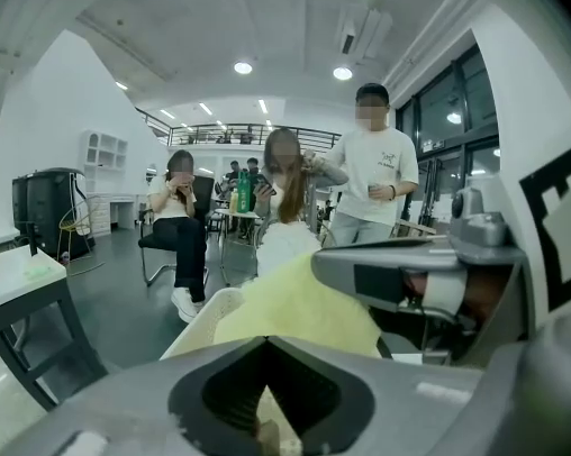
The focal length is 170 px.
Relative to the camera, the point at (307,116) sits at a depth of 5439mm.
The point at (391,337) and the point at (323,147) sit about 5725mm from each other.
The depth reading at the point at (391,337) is 1078mm.
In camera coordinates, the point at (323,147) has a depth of 5563mm.
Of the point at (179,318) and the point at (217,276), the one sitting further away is the point at (217,276).
